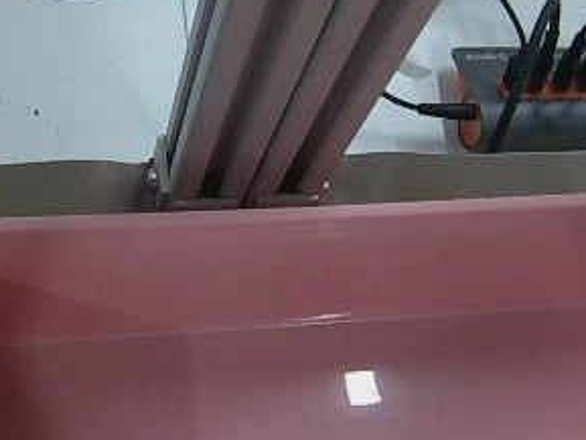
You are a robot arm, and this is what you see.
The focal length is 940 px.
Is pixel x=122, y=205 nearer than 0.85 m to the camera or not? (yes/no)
Yes
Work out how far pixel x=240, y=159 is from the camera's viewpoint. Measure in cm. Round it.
About 34 cm
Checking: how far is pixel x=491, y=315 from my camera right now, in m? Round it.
About 0.41 m
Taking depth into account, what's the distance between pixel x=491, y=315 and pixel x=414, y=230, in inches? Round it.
About 4 in
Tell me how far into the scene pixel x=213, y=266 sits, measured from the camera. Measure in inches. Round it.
About 12 in
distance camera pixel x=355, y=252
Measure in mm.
About 322 mm
